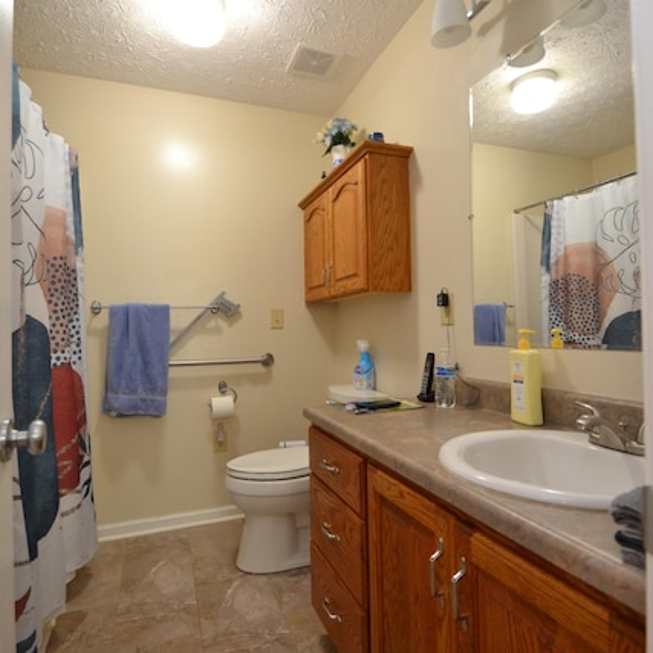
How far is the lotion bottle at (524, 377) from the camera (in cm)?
107.6
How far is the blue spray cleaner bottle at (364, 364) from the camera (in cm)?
202.3
